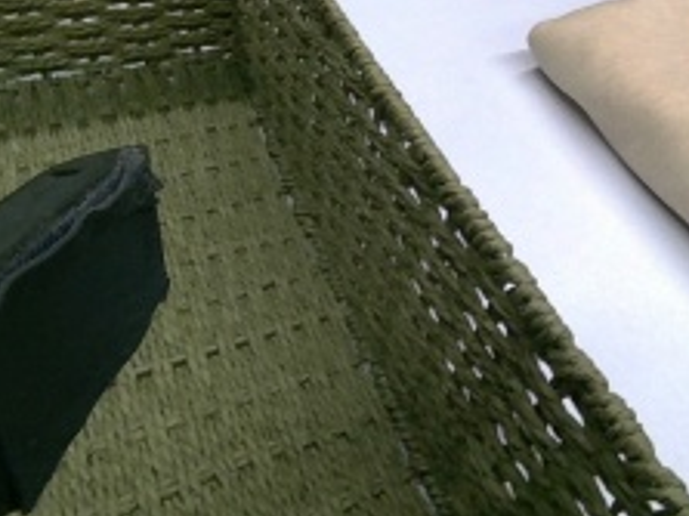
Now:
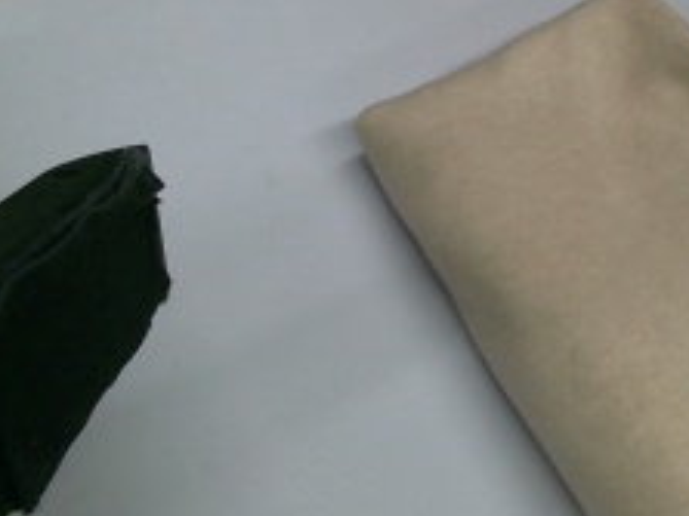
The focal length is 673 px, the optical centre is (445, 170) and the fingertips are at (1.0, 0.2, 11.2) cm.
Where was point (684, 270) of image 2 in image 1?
out of view
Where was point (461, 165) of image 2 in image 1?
[612, 45]
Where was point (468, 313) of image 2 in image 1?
[625, 144]
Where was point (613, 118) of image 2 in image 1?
out of view
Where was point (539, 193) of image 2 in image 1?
[673, 61]
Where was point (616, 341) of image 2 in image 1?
out of view
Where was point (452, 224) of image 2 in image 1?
[607, 79]
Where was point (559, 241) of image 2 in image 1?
out of view
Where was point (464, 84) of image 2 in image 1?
[607, 6]
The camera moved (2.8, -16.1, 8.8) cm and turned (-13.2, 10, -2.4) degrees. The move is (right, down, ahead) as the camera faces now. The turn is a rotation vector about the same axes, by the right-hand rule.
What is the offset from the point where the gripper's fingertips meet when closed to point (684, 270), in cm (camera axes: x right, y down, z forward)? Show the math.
In image 1: out of view, so can't triangulate
Estimated depth ≈ 30.0 cm
Right of the camera = (x - centre x) × depth / focal length = (684 - 445) × 30.0 / 673 = 10.7 cm
Down from the camera = (y - centre y) × depth / focal length = (270 - 170) × 30.0 / 673 = 4.5 cm
Offset = (right, down, depth) - fingertips = (10.7, 4.5, 30.0) - (1.0, 0.2, 11.2) = (9.7, 4.3, 18.8) cm
Would closing now pinch that exact spot? no
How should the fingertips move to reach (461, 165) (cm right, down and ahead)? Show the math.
In image 1: (612, 45)
Lens distortion: small
Without the rotation = (612, 45) rotated by (13.2, -10, 2.4) degrees = (507, -114)
Disparity in y = -114 - 165 = -279 px
Pixels from centre = -114 - 170 = -284 px
Depth = (focal length × move down - pixels from centre × move ahead) / disparity = (673 × (-16.1) - (-284) × 8.8) / (-279) = (-10835.3 - (-2499.2)) / (-279) = -8336.1 / (-279) = 29.9 cm
Right of the camera = (x - centre x) × depth / focal length = (461 - 445) × 29.9 / 673 = 0.7 cm
Down from the camera = (y - centre y) × depth / focal length = (165 - 170) × 29.9 / 673 = -0.2 cm
Offset = (right, down, depth) - fingertips = (0.7, -0.2, 29.9) - (1.0, 0.2, 11.2) = (-0.3, -0.4, 18.7) cm
Would closing now pinch that exact spot? no
